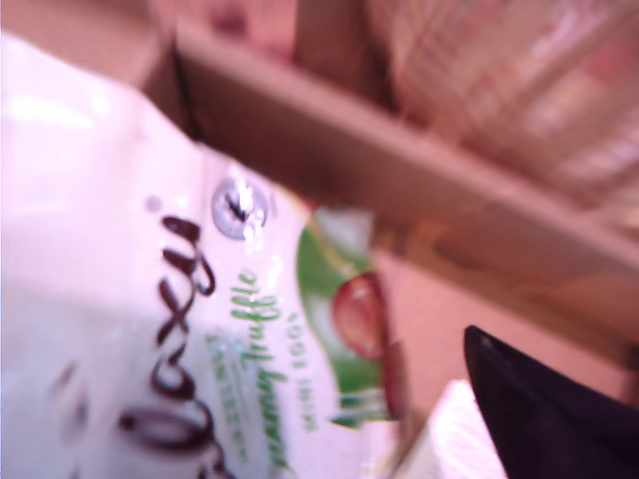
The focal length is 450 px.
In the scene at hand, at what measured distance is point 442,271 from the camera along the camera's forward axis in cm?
16.6

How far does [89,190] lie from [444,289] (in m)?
0.120

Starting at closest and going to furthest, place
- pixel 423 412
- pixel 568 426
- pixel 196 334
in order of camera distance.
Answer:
pixel 568 426
pixel 196 334
pixel 423 412

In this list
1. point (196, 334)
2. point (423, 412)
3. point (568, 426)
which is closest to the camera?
point (568, 426)

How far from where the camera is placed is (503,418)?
0.352 ft

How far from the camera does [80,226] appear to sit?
0.092m

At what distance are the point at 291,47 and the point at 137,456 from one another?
0.456 ft

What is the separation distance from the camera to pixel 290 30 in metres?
0.166

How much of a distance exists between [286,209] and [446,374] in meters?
0.092

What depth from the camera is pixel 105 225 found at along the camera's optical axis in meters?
0.095

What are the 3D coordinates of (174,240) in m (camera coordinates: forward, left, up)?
(0.102, 0.034, 0.001)

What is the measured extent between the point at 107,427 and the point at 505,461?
3.48 inches

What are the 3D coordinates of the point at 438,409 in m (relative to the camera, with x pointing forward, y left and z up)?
(0.161, -0.040, -0.058)

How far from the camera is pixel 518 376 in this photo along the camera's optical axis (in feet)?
0.328

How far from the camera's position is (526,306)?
0.169 m

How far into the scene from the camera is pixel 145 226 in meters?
0.100

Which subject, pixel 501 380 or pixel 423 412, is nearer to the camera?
pixel 501 380

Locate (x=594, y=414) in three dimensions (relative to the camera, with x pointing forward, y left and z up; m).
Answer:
(0.082, -0.049, -0.031)

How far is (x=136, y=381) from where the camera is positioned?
3.77 inches

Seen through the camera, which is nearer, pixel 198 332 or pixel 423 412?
pixel 198 332

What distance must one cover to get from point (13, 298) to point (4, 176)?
0.023 metres
